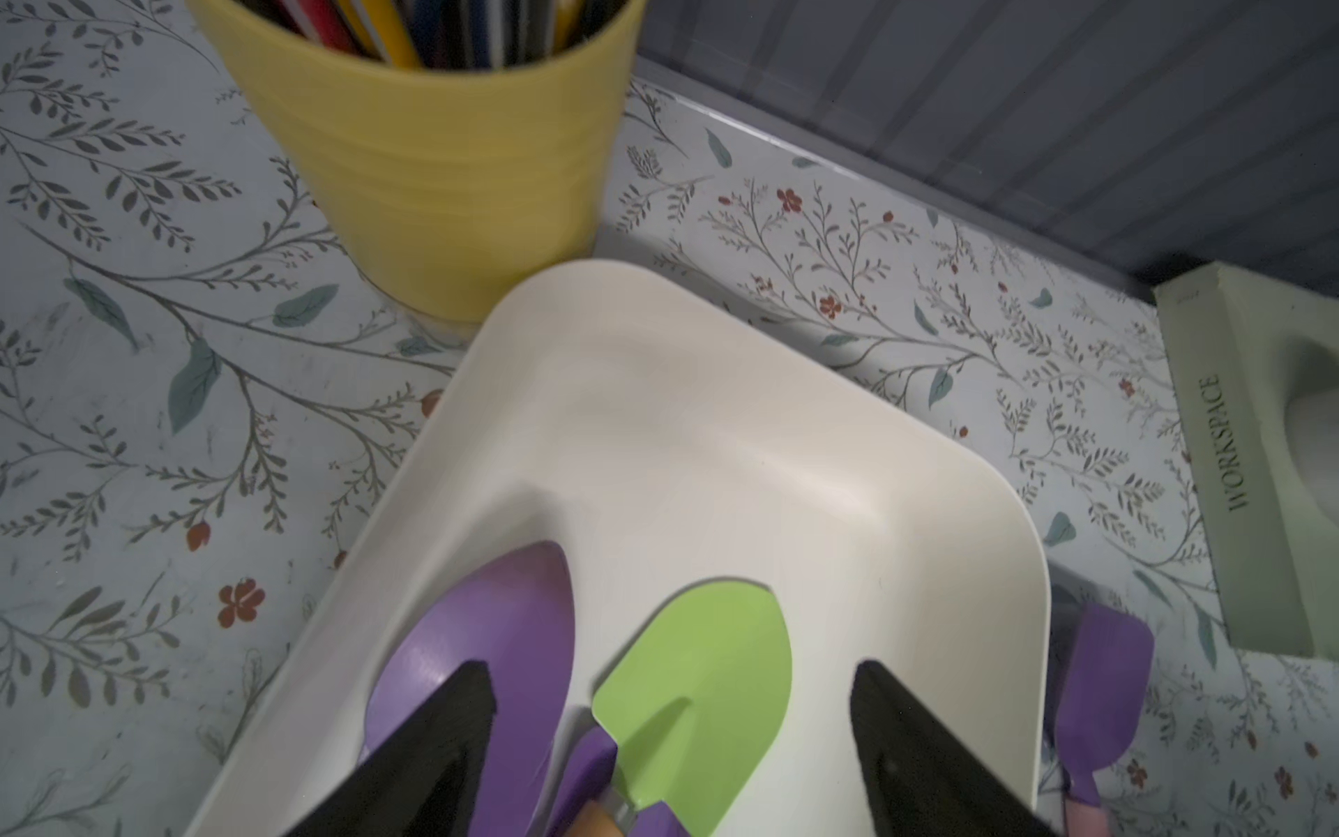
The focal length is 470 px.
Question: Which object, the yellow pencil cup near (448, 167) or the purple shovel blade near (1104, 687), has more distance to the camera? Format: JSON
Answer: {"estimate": "purple shovel blade"}

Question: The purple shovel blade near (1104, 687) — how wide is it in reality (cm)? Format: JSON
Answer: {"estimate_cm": 4.6}

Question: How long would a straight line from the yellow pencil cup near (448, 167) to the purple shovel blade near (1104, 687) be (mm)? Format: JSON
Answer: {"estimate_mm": 398}

